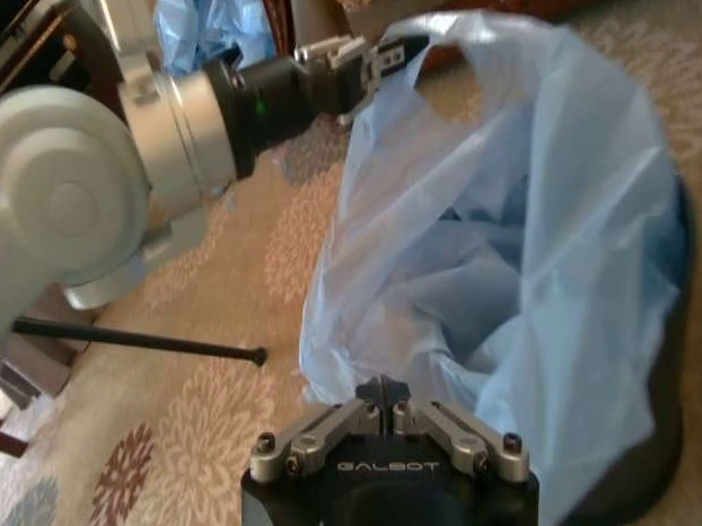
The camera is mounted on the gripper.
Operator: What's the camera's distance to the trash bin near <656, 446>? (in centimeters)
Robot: Somewhere near 31.0 cm.
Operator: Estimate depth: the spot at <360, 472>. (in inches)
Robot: 4.7 in from the camera.
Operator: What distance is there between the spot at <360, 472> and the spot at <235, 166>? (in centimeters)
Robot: Roughly 19.8 cm.
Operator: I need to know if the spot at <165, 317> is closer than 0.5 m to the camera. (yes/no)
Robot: No.
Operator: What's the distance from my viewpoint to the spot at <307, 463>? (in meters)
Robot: Approximately 0.116 m.
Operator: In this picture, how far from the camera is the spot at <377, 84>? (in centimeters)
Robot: About 29.5 cm.
